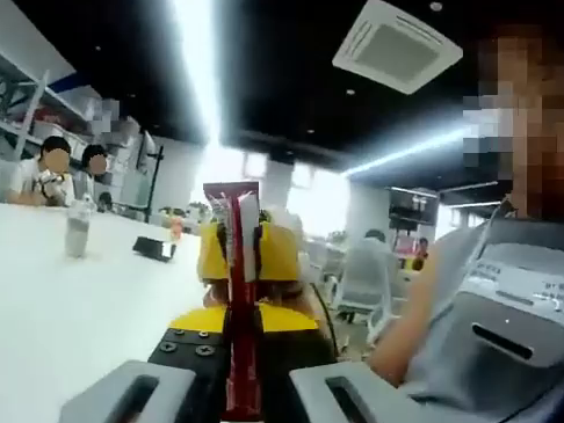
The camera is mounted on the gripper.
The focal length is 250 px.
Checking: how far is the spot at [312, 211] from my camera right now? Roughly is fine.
556cm

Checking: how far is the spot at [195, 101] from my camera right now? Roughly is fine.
355cm

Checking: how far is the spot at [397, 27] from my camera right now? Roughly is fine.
133cm

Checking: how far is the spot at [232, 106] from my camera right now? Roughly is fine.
360cm

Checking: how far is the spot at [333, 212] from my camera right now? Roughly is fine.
563cm

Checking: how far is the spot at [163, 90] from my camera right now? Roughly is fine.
320cm

